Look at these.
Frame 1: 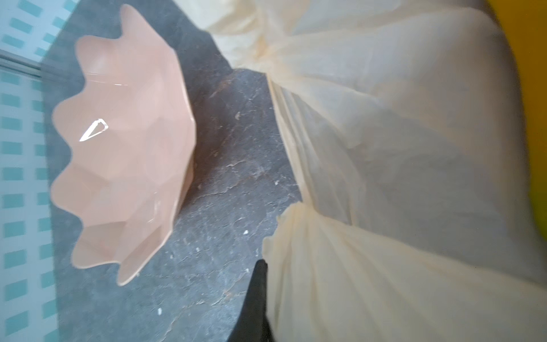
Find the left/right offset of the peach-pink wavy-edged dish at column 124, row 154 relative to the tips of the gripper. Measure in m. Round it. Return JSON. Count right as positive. {"right_m": -0.20}
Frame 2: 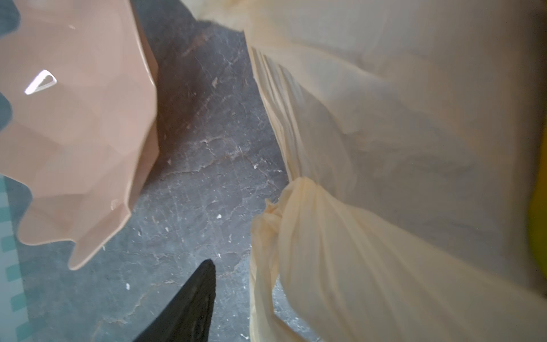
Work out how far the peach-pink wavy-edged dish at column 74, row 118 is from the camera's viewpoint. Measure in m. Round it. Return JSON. {"estimate_m": 0.23}
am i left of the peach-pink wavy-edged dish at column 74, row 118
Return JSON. {"estimate": false}
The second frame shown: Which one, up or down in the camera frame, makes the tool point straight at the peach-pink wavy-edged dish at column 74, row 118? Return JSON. {"estimate": "up"}
